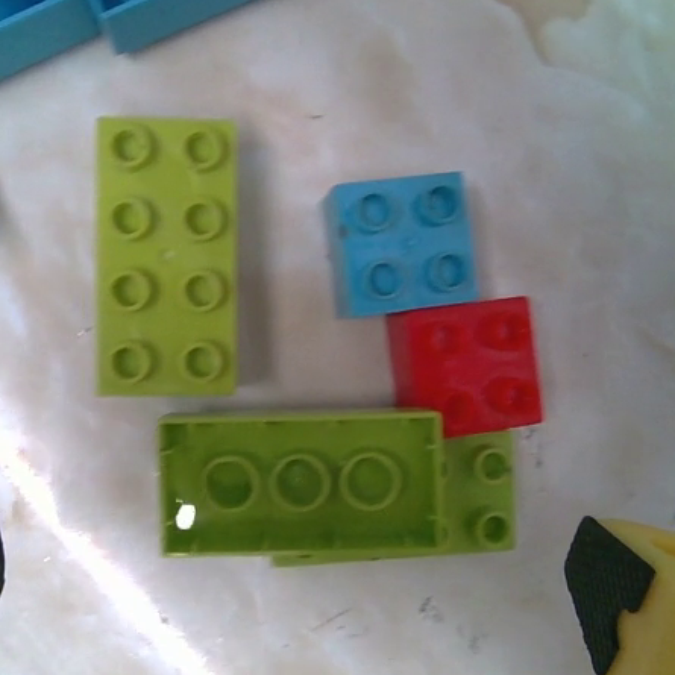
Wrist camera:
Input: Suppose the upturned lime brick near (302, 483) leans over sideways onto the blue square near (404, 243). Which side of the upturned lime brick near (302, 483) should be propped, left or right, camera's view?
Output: right
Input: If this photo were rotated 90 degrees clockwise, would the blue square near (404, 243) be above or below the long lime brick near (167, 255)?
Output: below
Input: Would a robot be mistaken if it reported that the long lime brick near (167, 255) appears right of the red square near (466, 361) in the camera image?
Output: yes
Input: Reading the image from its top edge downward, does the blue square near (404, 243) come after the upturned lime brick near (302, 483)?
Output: no
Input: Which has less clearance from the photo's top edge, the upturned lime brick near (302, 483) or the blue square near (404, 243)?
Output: the blue square
